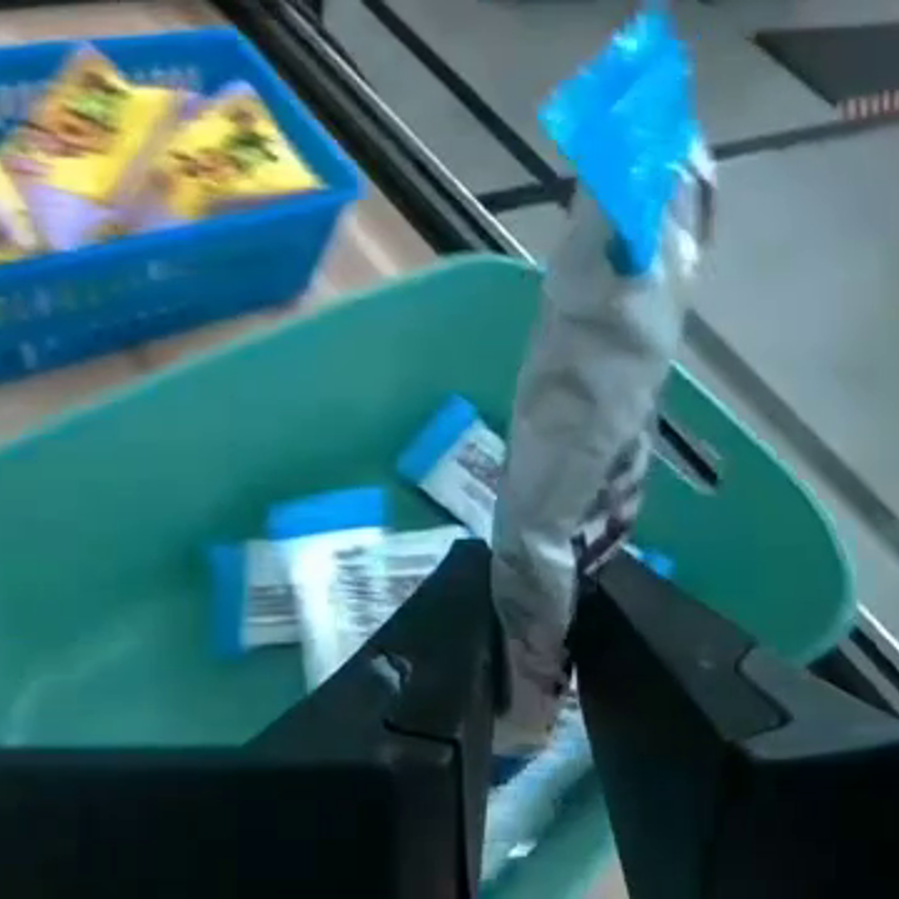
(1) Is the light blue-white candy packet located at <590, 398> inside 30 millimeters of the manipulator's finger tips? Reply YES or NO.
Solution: NO
